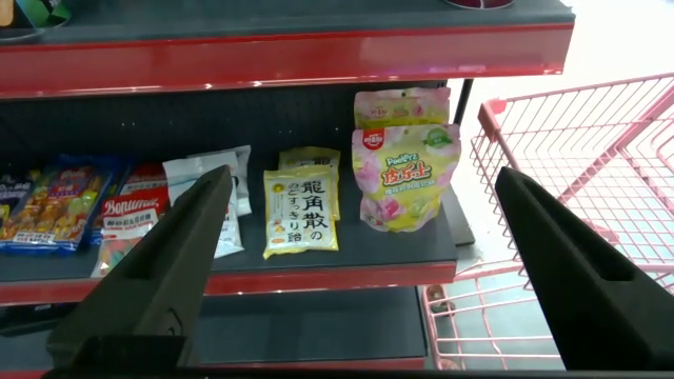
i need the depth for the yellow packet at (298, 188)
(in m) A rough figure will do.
0.67

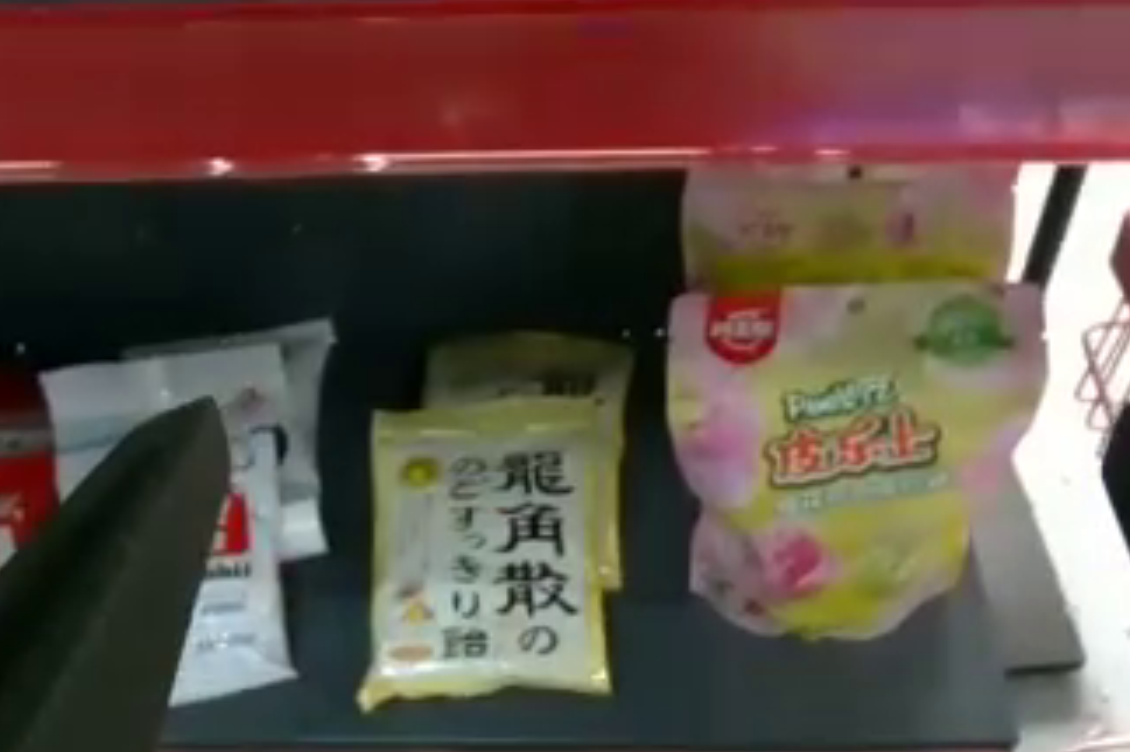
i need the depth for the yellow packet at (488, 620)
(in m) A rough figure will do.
0.62

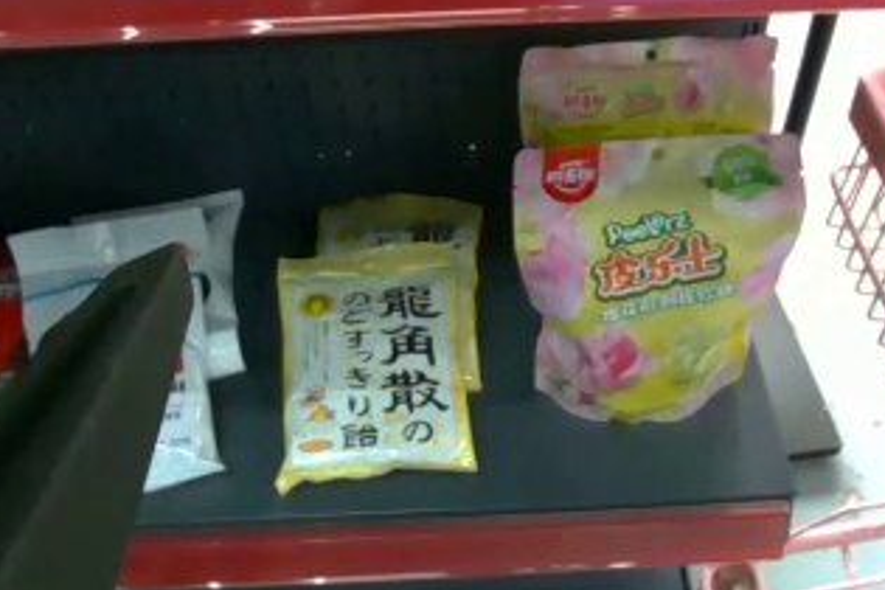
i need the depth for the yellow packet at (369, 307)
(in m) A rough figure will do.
0.67

